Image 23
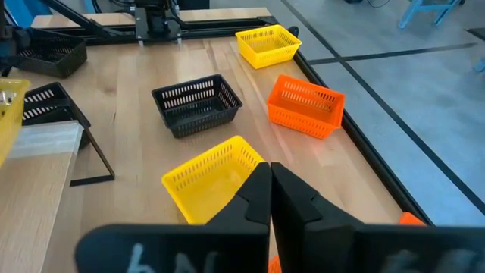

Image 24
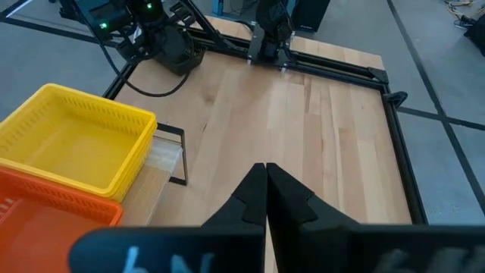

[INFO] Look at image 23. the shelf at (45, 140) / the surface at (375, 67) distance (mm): 2481
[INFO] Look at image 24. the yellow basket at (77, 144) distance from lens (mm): 327
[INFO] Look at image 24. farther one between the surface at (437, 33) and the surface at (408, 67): surface at (437, 33)
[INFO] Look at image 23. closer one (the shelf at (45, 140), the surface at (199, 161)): shelf at (45, 140)
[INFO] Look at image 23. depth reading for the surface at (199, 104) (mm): 564
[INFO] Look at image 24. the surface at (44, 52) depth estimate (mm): 1773
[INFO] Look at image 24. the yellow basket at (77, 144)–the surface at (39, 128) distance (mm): 46
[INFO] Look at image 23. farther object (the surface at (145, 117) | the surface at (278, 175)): surface at (145, 117)
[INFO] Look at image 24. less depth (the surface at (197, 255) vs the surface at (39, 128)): surface at (197, 255)
